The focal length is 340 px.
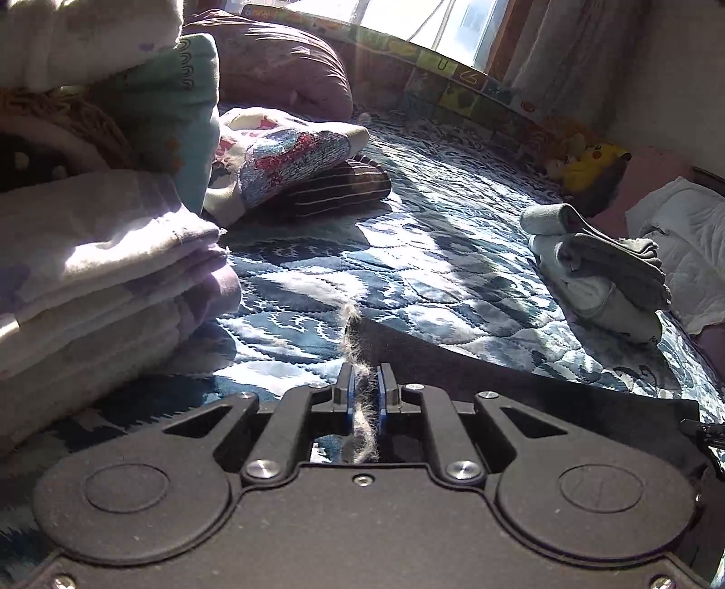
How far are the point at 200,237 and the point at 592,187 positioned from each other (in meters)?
1.771

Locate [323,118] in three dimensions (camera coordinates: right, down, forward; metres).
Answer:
(-0.126, -0.545, 0.957)

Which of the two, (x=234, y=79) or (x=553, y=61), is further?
(x=553, y=61)

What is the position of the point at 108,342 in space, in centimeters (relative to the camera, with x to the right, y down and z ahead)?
(-11.5, 2.3, 11.9)

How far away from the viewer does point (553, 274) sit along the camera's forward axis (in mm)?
422

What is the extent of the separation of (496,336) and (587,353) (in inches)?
5.46

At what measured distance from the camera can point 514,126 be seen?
4.879ft

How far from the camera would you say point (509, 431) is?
0.072m

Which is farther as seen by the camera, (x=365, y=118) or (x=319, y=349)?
(x=365, y=118)

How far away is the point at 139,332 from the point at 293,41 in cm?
108.3

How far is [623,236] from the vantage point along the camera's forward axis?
1.031 metres

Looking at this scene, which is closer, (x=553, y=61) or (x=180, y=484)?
(x=180, y=484)

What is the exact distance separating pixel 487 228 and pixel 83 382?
558 millimetres

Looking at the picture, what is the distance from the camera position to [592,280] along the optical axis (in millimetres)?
367

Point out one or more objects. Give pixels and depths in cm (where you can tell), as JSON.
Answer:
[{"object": "yellow plush toy", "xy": [589, 163], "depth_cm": 138.4}, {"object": "white blanket", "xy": [684, 258]}, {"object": "maroon pillow", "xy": [272, 64], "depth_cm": 80.7}, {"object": "black garment", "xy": [521, 385]}]

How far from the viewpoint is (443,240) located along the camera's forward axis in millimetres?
401

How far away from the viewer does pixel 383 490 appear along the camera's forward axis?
5.5cm

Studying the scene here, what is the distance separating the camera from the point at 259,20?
3.604ft
